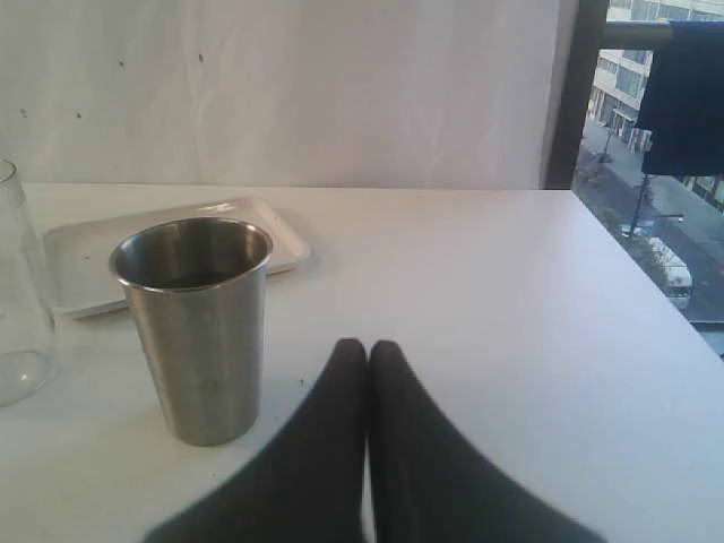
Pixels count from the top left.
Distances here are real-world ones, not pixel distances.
[request] What distance separates the spot at pixel x=527, y=43 from the spot at pixel x=241, y=324?
[reply] 53.4 centimeters
[request] Which is closer to the camera if you compare the spot at pixel x=117, y=389 and the spot at pixel x=697, y=218?
[reply] The spot at pixel x=117, y=389
[request] Which has the larger depth value, the spot at pixel x=241, y=324 or the spot at pixel x=689, y=247?
[reply] The spot at pixel x=689, y=247
[request] I'm trying to figure out if the spot at pixel x=596, y=337 or the spot at pixel x=510, y=41 is closer to the camera. Which?
[reply] The spot at pixel x=596, y=337
[request] How far is the spot at pixel x=527, y=43 from me, looking through this camera?
[reply] 67.7 centimeters
[request] If I drew a straight line from the spot at pixel x=697, y=218 to the spot at pixel x=117, y=389, how long would it be?
[reply] 238.0 centimeters
